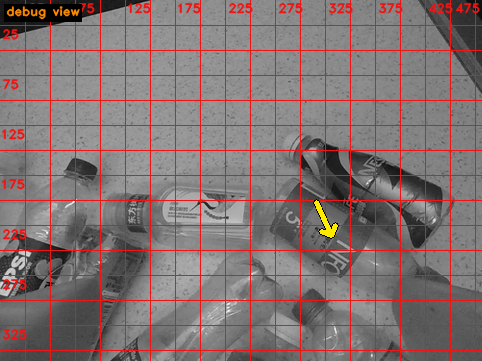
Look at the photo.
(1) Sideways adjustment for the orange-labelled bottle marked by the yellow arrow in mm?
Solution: Right by 73 mm
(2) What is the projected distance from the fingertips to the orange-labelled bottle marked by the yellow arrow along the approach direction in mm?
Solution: 133 mm
